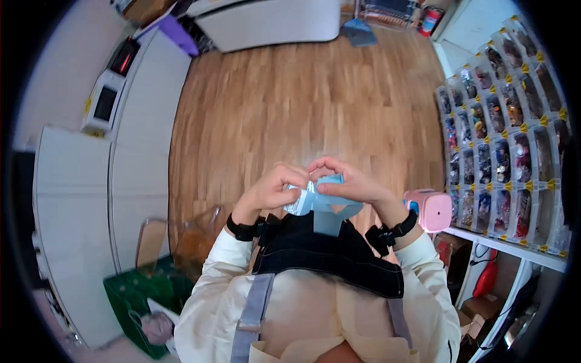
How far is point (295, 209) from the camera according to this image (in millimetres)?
295

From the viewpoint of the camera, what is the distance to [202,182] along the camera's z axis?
4.713 ft

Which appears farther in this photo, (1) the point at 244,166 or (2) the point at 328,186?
(1) the point at 244,166

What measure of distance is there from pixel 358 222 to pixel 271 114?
103.1 centimetres

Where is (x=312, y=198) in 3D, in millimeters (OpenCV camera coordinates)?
(29, 23, 288)

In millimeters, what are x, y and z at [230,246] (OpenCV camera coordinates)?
(-121, 120, 326)

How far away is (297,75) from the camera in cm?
132.3

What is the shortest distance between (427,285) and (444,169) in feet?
4.313

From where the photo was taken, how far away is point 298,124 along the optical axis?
1.331m

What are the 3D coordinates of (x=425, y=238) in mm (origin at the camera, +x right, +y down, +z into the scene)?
(255, 107, 281)

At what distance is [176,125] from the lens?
58.51 inches

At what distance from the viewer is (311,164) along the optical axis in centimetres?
32.0

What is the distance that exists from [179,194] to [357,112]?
5.409 ft

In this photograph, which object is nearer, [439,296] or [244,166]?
[439,296]

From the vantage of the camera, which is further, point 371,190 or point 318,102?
point 318,102

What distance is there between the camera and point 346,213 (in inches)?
12.60

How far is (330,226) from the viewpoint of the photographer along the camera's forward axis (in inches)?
13.01

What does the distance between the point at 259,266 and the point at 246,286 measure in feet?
0.135

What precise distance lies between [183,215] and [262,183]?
1508 mm

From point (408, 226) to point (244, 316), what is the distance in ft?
0.997

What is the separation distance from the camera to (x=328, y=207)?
1.018 feet
